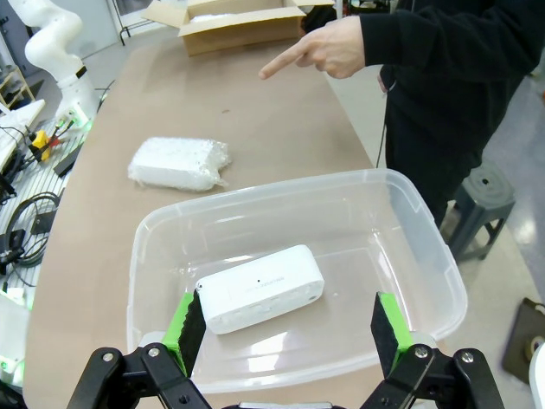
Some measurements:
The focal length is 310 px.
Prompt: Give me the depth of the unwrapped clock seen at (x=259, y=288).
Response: 31.2 centimetres

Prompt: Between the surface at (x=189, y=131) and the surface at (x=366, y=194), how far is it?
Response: 39.8 centimetres

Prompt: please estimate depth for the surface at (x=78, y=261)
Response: 43.8 centimetres

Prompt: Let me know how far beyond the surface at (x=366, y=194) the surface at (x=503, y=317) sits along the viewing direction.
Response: 72.9 centimetres

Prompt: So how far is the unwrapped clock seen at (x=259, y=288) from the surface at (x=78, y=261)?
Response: 33.0 centimetres

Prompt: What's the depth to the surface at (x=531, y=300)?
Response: 112.0 centimetres

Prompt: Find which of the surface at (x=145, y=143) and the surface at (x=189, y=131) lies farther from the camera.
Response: the surface at (x=189, y=131)

